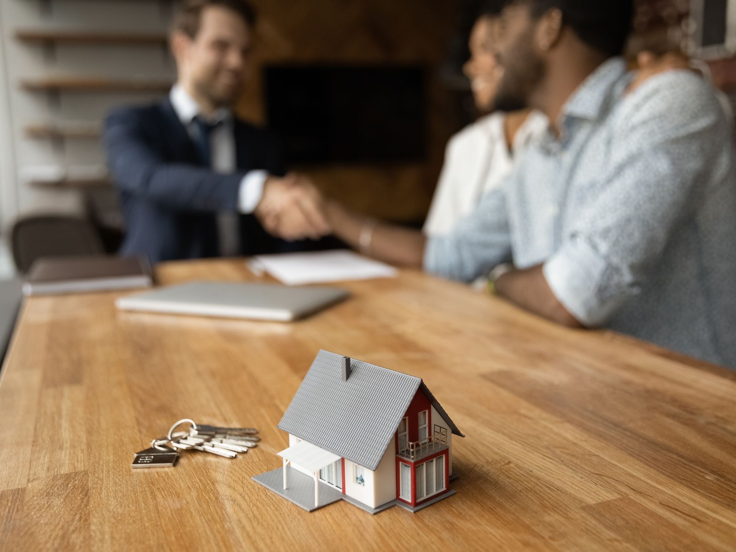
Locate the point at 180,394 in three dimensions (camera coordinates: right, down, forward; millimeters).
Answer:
(-217, 138, 778)

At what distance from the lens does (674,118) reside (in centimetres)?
112

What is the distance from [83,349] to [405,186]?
5.27 meters

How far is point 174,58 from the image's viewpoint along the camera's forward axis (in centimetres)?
521

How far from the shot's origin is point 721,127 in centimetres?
115

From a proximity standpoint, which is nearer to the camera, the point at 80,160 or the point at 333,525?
the point at 333,525

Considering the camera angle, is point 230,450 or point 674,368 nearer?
point 230,450

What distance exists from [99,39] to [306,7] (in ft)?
5.34

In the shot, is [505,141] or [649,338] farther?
[505,141]

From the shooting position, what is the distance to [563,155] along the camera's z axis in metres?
1.42

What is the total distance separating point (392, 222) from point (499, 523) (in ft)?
18.6

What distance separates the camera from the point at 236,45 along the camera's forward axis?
243 centimetres

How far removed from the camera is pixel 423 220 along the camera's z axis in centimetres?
616

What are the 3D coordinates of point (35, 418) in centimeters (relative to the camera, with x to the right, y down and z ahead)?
(-35, 15, 71)

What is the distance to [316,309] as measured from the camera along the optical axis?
119cm

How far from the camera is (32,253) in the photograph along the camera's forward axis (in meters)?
2.38

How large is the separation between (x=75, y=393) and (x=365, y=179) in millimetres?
5288

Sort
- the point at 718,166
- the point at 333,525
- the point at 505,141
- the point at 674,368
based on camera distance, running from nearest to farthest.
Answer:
the point at 333,525 → the point at 674,368 → the point at 718,166 → the point at 505,141

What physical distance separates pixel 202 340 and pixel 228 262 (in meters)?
0.78

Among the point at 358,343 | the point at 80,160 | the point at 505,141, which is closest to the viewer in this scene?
the point at 358,343

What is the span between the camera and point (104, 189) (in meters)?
5.20

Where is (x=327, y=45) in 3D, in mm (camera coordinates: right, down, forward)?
(-344, -1936, 5648)

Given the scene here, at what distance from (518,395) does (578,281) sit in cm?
37
